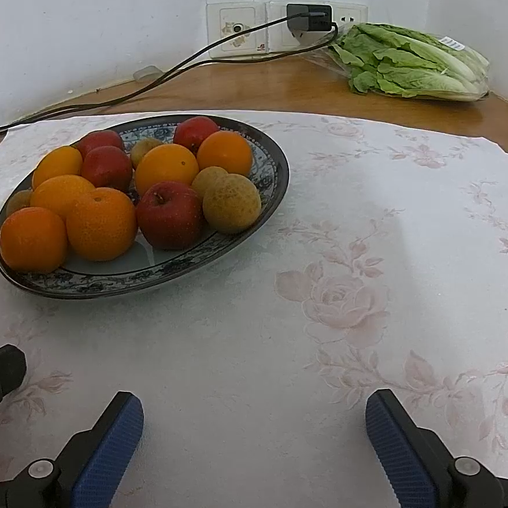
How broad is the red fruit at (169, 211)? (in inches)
Around 1.1 inches across.
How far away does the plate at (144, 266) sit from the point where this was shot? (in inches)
It's 6.2 inches away.
